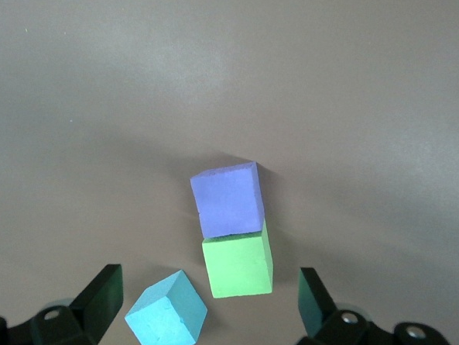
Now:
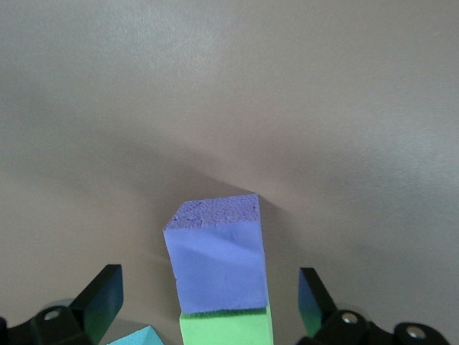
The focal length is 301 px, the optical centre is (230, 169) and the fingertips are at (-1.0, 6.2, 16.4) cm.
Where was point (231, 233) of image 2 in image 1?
[234, 178]
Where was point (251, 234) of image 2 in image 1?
[248, 177]
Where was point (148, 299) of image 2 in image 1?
[179, 248]
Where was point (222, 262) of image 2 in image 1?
[229, 198]
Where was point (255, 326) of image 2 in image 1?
[253, 246]
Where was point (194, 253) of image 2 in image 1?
[210, 192]
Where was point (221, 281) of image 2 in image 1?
[229, 212]
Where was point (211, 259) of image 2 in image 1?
[222, 196]
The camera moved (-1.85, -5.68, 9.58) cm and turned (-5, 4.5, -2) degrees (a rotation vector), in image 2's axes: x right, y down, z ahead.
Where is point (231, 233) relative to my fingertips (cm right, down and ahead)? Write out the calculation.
Same point in image 1: (234, 178)
Lens distortion: small
Corrected for the turn = (234, 178) rotated by (5, -4.5, 2) degrees = (210, 151)
Disparity in y = 151 - 233 = -82 px
Pixels from centre = 151 - 169 = -18 px
Depth = (focal length · move down - pixels from centre · move ahead) / disparity = (301 · (-5.68) - (-18) · 9.58) / (-82) = (-1709.68 - (-172.44)) / (-82) = -1537.24 / (-82) = 18.7 cm
Right of the camera = (x - centre x) · depth / focal length = (231 - 230) · 18.7 / 301 = 0.1 cm
Down from the camera = (y - centre y) · depth / focal length = (233 - 169) · 18.7 / 301 = 4.0 cm
From the fingertips = (right, down, depth) - fingertips = (0.1, 4.0, 18.7) - (-1.0, 6.2, 16.4) = (1.1, -2.2, 2.3) cm
Between the fingers? no
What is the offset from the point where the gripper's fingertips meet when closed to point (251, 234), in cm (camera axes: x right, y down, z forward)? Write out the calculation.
Same point in image 1: (248, 177)
Lens distortion: small
Corrected for the turn = (248, 177) rotated by (5, -4.5, 2) degrees = (225, 151)
Disparity in y = 151 - 234 = -83 px
Pixels from centre = 151 - 169 = -18 px
Depth = (focal length · move down - pixels from centre · move ahead) / disparity = (301 · (-5.68) - (-18) · 9.58) / (-83) = (-1709.68 - (-172.44)) / (-83) = -1537.24 / (-83) = 18.5 cm
Right of the camera = (x - centre x) · depth / focal length = (251 - 230) · 18.5 / 301 = 1.3 cm
Down from the camera = (y - centre y) · depth / focal length = (234 - 169) · 18.5 / 301 = 4.0 cm
From the fingertips = (right, down, depth) - fingertips = (1.3, 4.0, 18.5) - (-1.0, 6.2, 16.4) = (2.3, -2.2, 2.1) cm
Between the fingers? no
